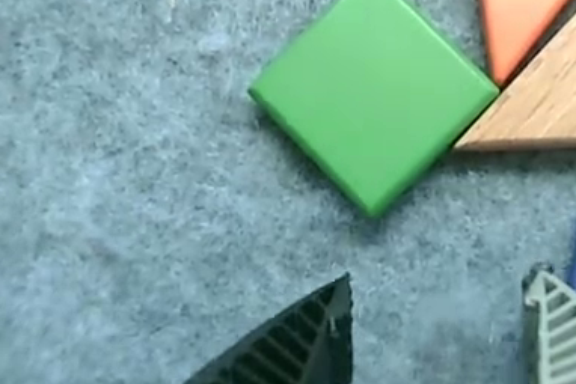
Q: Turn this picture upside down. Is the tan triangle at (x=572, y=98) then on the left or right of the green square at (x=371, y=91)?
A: left
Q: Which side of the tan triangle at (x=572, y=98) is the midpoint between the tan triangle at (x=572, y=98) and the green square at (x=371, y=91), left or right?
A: left
